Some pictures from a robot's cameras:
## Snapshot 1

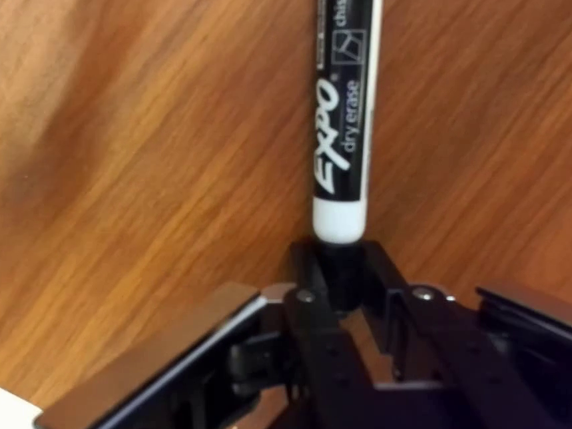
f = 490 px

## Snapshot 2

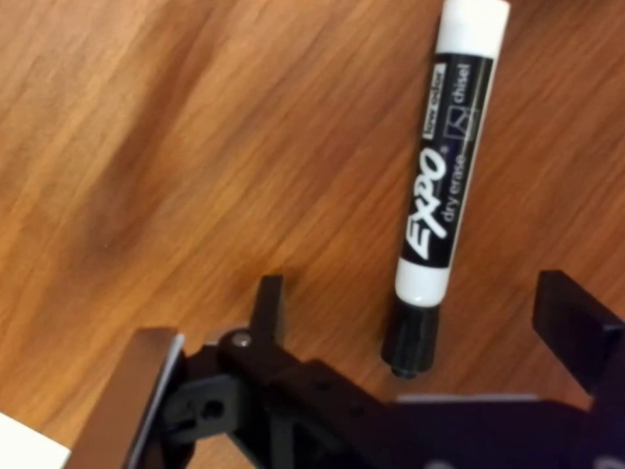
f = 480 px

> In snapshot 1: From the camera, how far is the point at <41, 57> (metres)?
about 0.141 metres
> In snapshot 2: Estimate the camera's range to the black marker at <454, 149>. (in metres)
about 0.138 metres
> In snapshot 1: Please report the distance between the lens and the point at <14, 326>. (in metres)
about 0.164 metres
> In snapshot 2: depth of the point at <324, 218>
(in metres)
about 0.155 metres
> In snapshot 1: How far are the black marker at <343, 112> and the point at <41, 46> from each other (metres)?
about 0.090 metres
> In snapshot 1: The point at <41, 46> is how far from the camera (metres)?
about 0.140 metres
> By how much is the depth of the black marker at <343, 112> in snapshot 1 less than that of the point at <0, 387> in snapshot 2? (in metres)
0.027 metres
